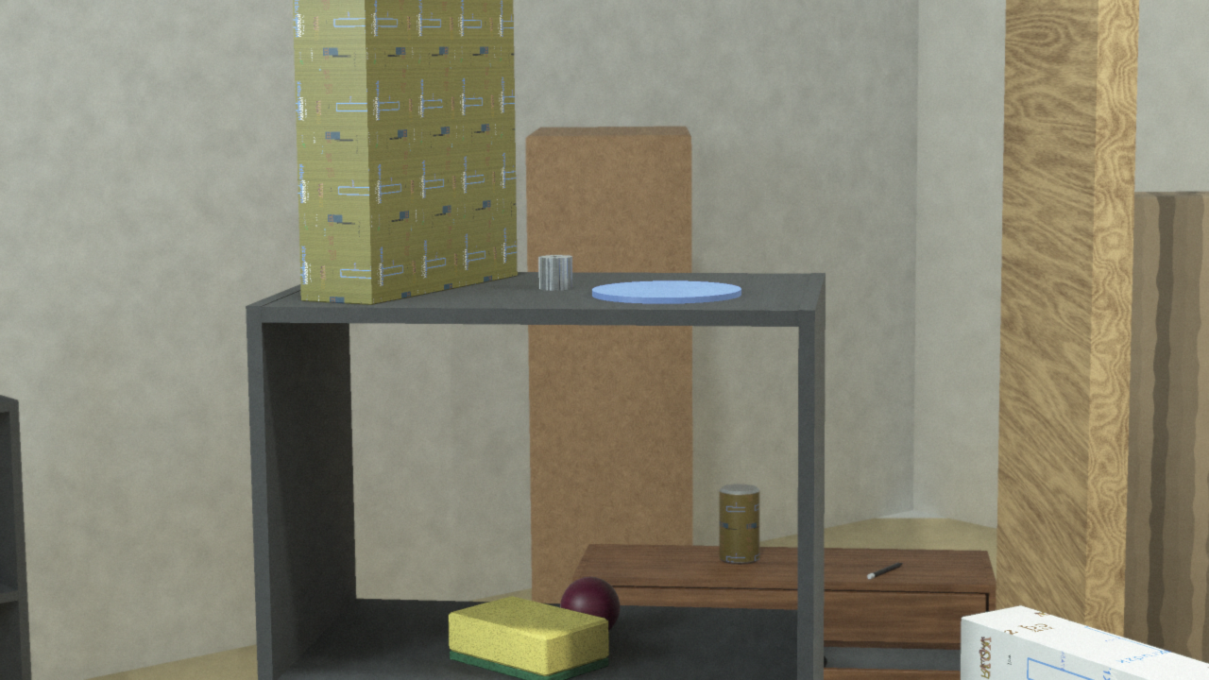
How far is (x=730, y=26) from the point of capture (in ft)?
17.855

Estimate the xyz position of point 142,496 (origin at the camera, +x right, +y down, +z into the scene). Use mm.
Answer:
(-991, 335, 4531)

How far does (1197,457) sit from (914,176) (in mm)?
2182

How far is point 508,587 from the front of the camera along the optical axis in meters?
5.175

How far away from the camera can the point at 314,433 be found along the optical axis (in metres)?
1.500

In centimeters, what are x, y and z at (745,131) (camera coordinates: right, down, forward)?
(36.8, -54.3, 551.1)

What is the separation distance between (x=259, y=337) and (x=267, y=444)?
7.2 centimetres

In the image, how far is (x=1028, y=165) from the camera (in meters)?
2.661

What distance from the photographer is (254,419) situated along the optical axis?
1381 mm

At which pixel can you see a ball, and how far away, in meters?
(592, 599), 1.490 meters

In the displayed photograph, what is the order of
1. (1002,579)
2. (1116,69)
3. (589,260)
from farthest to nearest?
1. (589,260)
2. (1002,579)
3. (1116,69)

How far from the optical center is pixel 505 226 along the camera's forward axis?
1.522 metres

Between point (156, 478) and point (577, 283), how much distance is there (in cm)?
321.9

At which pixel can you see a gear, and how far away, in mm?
(555, 272), 1446 mm

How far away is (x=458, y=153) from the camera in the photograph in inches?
57.44

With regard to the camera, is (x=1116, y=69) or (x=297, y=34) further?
(x=1116, y=69)

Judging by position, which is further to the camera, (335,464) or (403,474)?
(403,474)

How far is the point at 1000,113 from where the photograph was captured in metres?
5.673

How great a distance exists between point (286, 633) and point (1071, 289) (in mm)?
1238
